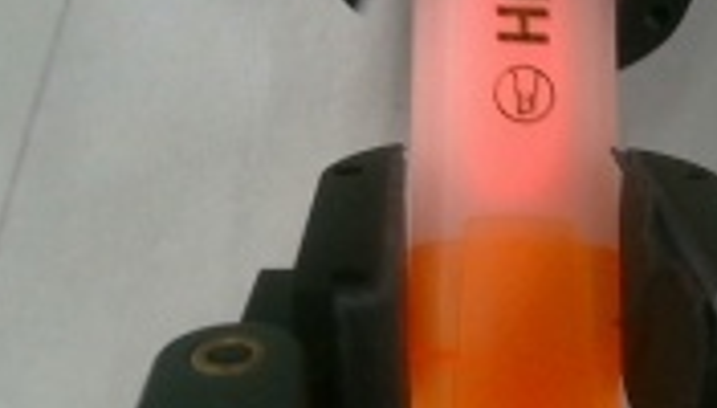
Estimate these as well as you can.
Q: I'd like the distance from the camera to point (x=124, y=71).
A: about 15.4 cm
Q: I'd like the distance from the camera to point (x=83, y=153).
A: about 15.1 cm
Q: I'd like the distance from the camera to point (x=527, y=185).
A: about 8.8 cm
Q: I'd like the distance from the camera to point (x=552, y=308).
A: about 8.6 cm
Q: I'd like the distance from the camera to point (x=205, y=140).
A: about 15.1 cm
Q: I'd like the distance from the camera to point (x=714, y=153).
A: about 14.7 cm
